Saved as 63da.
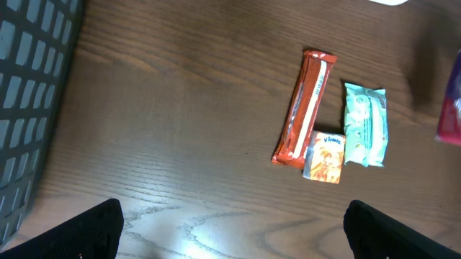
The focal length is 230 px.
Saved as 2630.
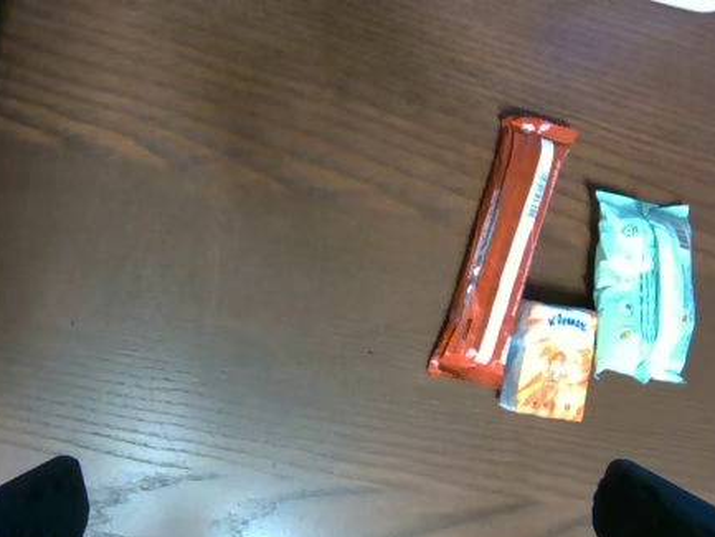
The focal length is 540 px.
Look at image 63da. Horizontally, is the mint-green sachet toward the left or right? right
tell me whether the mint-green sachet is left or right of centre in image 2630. right
